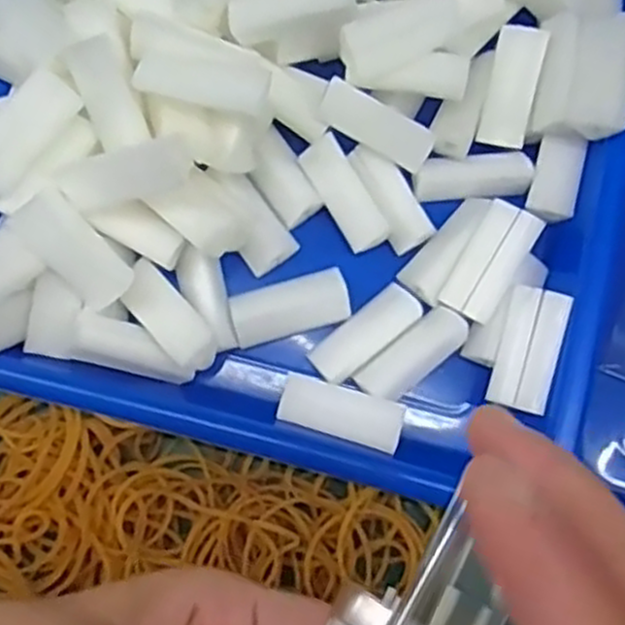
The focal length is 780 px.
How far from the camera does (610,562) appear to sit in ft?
0.473

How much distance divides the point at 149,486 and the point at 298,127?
0.147m

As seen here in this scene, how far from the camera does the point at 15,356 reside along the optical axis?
284 mm

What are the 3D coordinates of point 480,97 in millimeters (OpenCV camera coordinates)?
(66, -85, 305)

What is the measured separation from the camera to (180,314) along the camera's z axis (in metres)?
0.281

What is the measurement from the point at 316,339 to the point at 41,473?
11.2 cm

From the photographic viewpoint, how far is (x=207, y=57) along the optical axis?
0.283 meters

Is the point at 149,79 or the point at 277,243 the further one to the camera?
the point at 277,243

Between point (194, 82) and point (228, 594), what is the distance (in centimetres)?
17.6

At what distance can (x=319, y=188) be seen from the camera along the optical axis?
0.305m

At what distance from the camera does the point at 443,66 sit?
11.70 inches

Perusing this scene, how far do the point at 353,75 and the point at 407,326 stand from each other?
0.319 feet

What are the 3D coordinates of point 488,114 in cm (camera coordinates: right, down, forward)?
(6.9, -7.8, 30.6)

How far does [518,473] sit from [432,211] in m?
0.174

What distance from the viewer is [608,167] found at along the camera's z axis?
0.291 m

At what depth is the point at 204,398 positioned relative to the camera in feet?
0.953

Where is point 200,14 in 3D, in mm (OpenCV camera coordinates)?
(-41, -109, 280)

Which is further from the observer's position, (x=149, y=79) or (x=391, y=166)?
(x=391, y=166)

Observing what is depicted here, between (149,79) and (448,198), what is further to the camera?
(448,198)

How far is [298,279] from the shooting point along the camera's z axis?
30.4cm

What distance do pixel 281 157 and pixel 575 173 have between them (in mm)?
115
